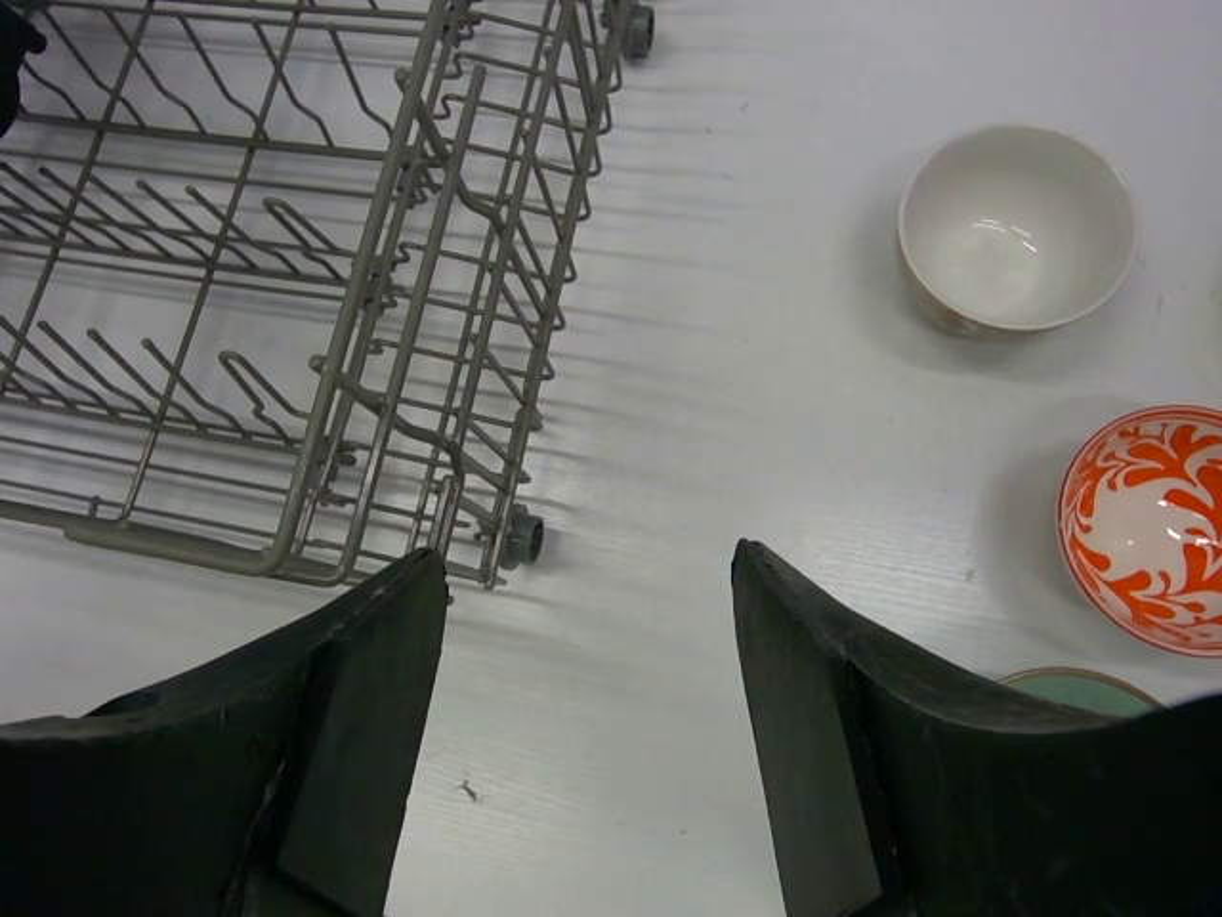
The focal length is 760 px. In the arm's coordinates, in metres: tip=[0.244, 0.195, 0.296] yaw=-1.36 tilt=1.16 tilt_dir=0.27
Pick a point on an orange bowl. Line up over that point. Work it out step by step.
Orange bowl: at (1150, 526)
Going straight down, the gripper lands at: (672, 638)
Gap right in the picture ≈ 0.244 m
Gap up in the picture ≈ 0.050 m
Picture right, in the arm's axes = (cos(yaw), sin(yaw)) = (cos(-1.36), sin(-1.36)) = (0.209, -0.978)
Picture up, in the arm's axes = (-sin(yaw), cos(yaw)) = (0.978, 0.209)
Move = gap right * picture right + gap up * picture up = 0.244 * (0.209, -0.978) + 0.050 * (0.978, 0.209) = (0.100, -0.228) m
Goal = tip + move = (0.244, 0.195) + (0.100, -0.228) = (0.344, -0.033) m
Distance to move = sqrt(0.100^2 + (-0.228)^2) = 0.249 m
Lined up already (within 0.02 m)? 0.249 >= 0.02, so no
